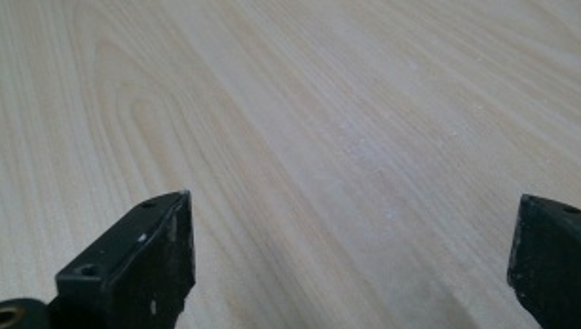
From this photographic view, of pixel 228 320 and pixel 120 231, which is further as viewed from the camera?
pixel 228 320

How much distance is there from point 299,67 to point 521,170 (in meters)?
0.100

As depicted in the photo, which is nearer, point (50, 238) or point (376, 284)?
point (376, 284)

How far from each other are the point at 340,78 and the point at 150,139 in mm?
84

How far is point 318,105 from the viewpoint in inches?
6.74

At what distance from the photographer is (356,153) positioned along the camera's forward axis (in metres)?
0.156

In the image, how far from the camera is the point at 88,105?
0.190 m

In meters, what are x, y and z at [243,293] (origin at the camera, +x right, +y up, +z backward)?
(-0.015, -0.042, -0.132)

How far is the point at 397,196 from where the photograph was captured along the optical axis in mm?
143

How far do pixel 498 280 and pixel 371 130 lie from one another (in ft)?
0.230

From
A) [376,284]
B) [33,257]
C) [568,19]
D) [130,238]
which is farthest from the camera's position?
[568,19]

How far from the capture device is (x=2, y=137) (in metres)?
0.186

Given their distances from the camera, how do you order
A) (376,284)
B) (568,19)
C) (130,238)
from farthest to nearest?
1. (568,19)
2. (376,284)
3. (130,238)

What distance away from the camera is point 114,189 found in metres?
0.162

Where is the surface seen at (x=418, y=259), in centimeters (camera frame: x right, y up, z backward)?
(4.1, -3.1, -13.0)

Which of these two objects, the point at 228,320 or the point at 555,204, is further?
the point at 228,320

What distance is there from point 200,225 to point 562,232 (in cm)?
11.1

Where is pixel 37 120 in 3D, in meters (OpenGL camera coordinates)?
(-0.112, 0.019, -0.189)

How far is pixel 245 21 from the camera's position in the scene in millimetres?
207

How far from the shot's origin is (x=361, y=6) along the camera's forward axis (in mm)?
202

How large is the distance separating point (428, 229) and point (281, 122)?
7.1 centimetres

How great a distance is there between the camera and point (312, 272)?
5.22 inches

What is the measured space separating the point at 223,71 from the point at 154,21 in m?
0.056
